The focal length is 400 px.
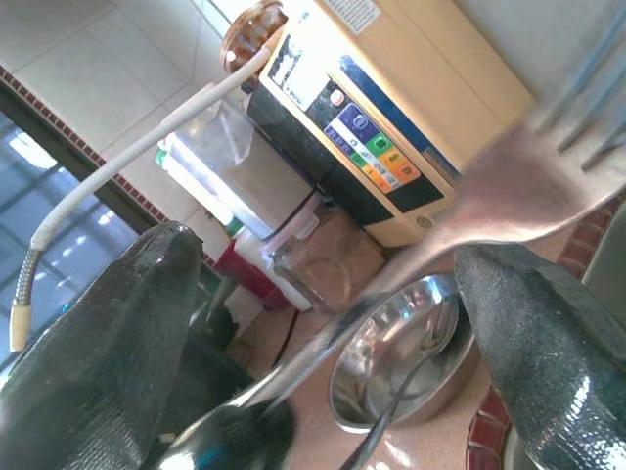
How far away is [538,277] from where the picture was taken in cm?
7.2

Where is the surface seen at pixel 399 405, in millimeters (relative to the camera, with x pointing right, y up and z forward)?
(66, -129, 285)

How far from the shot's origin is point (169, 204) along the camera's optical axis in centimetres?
94.8

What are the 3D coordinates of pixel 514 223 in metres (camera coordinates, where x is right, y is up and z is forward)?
(0.039, 0.001, 0.075)

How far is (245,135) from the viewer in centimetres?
54.9

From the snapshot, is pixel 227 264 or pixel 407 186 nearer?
pixel 407 186

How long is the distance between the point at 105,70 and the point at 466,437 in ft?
3.390

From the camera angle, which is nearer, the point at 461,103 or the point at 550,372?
the point at 550,372

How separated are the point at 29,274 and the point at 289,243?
11.37 inches

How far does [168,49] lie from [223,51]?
0.488 meters

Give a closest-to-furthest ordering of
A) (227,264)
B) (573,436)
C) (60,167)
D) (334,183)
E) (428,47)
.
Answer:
(573,436)
(428,47)
(334,183)
(227,264)
(60,167)

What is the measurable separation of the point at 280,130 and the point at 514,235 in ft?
1.508

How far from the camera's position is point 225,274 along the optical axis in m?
0.824

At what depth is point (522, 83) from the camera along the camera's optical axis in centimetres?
41.4

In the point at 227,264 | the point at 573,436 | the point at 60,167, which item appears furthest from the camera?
the point at 60,167

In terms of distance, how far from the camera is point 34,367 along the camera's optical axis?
56 millimetres

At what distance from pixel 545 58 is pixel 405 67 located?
166 millimetres

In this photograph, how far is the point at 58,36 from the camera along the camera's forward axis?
91.1 centimetres

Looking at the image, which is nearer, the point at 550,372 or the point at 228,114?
the point at 550,372

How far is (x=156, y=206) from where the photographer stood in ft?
3.090

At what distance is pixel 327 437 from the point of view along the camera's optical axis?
0.367 meters

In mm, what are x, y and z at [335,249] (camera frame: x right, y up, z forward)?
(32, -25, 516)

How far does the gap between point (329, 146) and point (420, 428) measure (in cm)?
29.8
